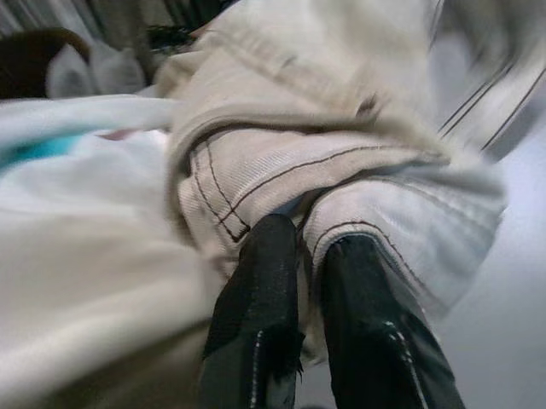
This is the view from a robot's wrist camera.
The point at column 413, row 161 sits 4.4 in from the camera.
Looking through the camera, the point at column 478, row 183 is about 4.9 in away.
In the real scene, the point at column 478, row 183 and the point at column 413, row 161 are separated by 1.3 in, point to point.
